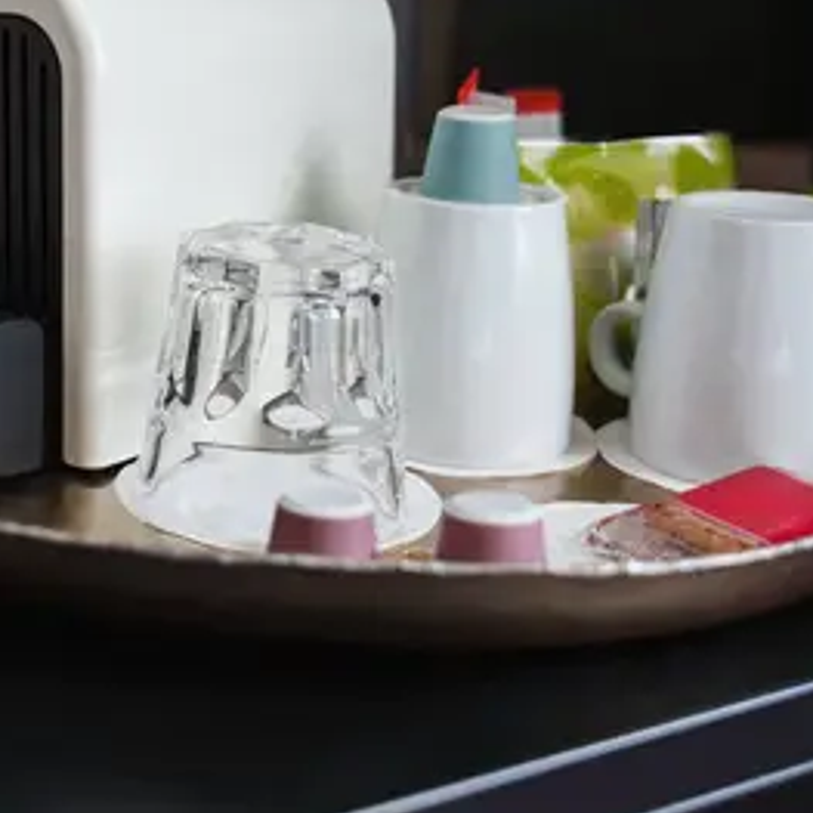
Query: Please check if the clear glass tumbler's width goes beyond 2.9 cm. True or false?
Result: true
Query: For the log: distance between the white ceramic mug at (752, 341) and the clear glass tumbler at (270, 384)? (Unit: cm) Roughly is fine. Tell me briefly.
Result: roughly 14 cm
